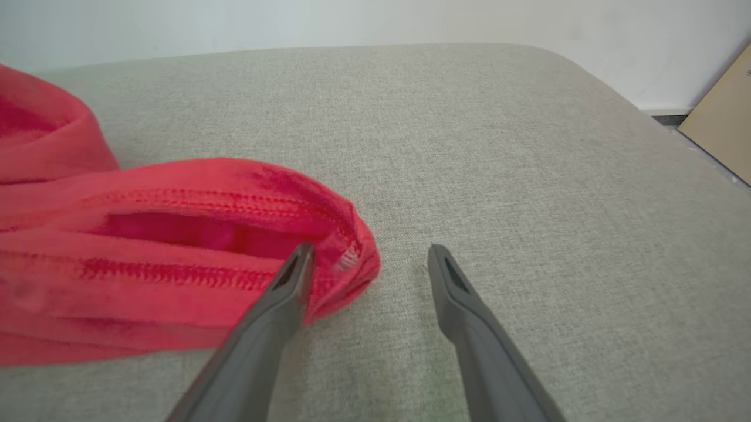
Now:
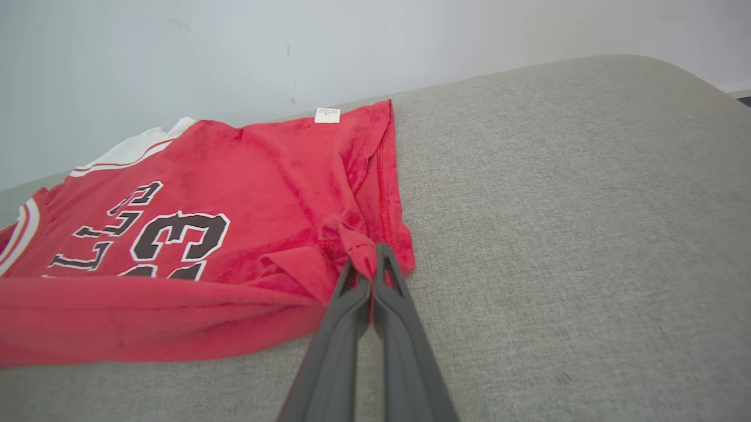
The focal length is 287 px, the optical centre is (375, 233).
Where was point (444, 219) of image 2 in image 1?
[331, 137]
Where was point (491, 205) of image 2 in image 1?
[380, 129]
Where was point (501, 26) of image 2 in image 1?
[431, 17]
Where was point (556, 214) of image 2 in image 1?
[439, 140]
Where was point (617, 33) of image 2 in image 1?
[531, 43]
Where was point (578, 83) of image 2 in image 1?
[482, 54]
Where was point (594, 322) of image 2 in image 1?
[456, 223]
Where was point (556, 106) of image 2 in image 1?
[458, 67]
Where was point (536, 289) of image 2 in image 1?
[407, 195]
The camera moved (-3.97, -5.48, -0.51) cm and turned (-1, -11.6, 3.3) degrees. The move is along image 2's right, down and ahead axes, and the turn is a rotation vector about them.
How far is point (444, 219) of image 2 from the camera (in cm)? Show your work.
Same point in image 1: (331, 137)
Lens distortion: small
With the camera's turn undone = (331, 137) rotated by (1, 11.6, -3.3) degrees = (384, 134)
Parallax in y = 134 - 219 = -85 px
Pixels from centre = 134 - 233 = -99 px
Depth = (focal length · move down - pixels from centre · move ahead) / parallax = (287 · (-5.48) - (-99) · (-0.51)) / (-85) = (-1572.76 - 50.49) / (-85) = -1623.25 / (-85) = 19.1 cm
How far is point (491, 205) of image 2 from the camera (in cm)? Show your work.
Same point in image 1: (380, 129)
Lens distortion: small
With the camera's turn undone = (380, 129) rotated by (1, 11.6, -3.3) degrees = (433, 119)
Parallax in y = 119 - 205 = -86 px
Pixels from centre = 119 - 233 = -114 px
Depth = (focal length · move down - pixels from centre · move ahead) / parallax = (287 · (-5.48) - (-114) · (-0.51)) / (-86) = (-1572.76 - 58.14) / (-86) = -1630.9 / (-86) = 19.0 cm
